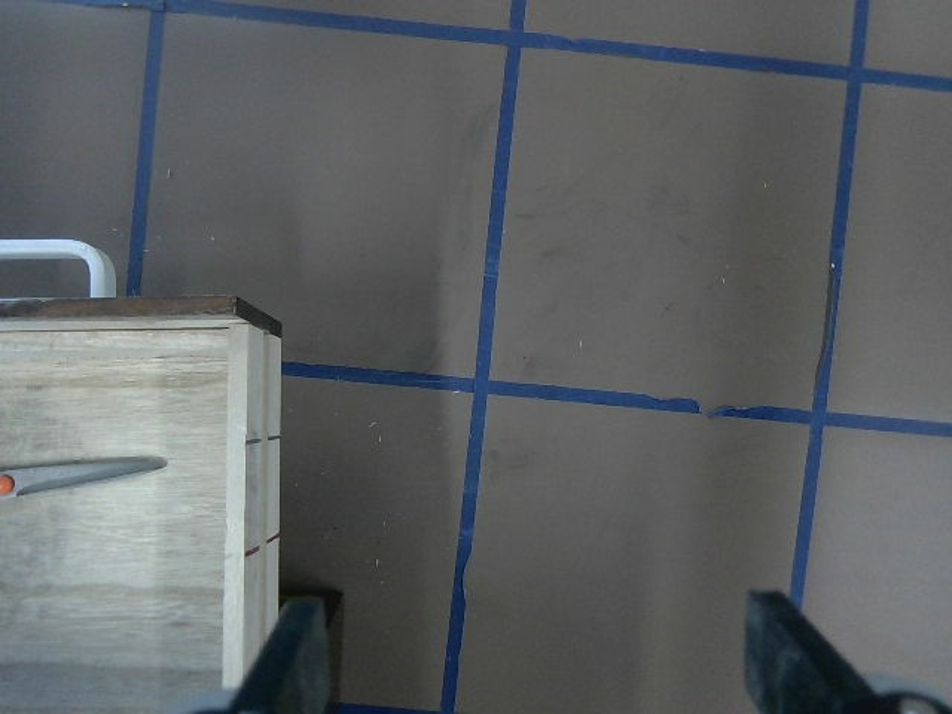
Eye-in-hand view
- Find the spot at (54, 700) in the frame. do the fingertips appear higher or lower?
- higher
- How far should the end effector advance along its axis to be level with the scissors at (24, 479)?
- roughly 7.8 in
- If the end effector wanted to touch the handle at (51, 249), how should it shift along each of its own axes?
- left 8.9 in, then up 3.7 in, then forward 7.5 in
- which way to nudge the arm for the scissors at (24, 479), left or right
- left
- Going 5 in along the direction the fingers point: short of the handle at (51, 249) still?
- yes
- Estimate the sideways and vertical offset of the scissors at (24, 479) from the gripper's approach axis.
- left 10.0 in, then down 1.0 in
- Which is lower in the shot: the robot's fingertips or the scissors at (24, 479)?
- the robot's fingertips
